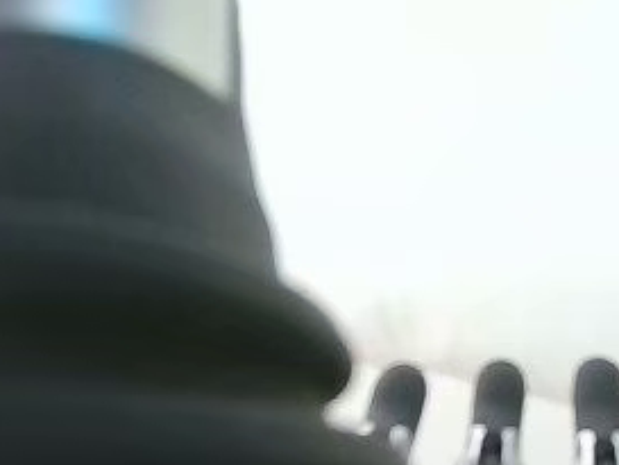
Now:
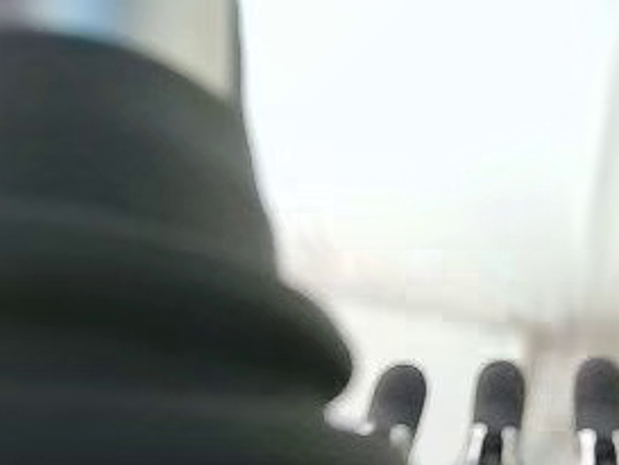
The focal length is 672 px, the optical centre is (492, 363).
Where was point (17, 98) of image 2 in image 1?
on the gripper
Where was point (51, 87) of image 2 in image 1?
on the gripper
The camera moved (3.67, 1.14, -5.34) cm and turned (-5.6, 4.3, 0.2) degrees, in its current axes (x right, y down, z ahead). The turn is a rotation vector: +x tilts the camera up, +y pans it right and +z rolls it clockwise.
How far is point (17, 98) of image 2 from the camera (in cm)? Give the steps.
In image 1: it moves with the camera, so can't triangulate
Depth by eye ≈ 5.3 cm
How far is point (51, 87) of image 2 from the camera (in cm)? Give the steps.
In image 1: it moves with the camera, so can't triangulate
Depth by eye ≈ 5.5 cm
